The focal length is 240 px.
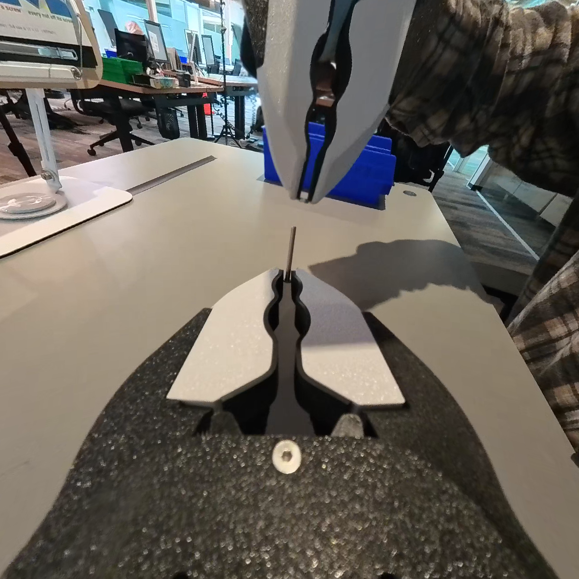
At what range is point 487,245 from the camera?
226.7cm

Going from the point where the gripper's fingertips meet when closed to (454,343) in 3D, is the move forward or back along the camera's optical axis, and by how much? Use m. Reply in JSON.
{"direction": "forward", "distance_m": 0.119}

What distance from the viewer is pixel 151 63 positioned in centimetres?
240.8

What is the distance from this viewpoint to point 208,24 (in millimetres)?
4267

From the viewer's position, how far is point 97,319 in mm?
226

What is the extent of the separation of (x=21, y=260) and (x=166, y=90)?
7.643ft

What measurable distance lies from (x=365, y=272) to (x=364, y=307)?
2.89 inches

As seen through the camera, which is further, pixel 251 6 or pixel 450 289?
pixel 450 289

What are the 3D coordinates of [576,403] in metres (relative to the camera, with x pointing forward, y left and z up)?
(0.207, -0.244, -0.097)

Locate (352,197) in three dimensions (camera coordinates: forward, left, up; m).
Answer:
(0.549, -0.143, 0.208)

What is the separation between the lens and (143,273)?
27.9cm

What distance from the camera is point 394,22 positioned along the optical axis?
10.6 centimetres

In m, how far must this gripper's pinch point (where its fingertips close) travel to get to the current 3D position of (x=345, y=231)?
0.316

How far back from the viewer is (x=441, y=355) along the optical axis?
0.249 metres

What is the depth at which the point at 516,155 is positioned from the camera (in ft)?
0.949

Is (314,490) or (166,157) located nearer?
(314,490)

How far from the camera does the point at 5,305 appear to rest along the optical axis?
8.78 inches

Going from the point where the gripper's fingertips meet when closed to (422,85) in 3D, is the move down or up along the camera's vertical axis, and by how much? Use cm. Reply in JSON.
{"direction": "up", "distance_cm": 17.2}

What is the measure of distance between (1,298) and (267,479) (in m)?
0.324

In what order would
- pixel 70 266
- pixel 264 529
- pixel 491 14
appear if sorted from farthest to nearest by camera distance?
pixel 70 266, pixel 491 14, pixel 264 529

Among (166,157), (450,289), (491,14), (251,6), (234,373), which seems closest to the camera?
(234,373)

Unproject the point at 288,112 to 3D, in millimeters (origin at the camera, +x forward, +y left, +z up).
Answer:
(110, 0, 80)

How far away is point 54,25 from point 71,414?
444 millimetres

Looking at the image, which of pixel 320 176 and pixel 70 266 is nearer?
pixel 320 176

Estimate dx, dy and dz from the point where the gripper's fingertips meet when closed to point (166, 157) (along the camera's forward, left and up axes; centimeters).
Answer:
(45.3, 30.3, 31.5)

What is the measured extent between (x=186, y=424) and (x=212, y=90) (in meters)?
3.220

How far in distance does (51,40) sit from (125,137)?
241.9 cm
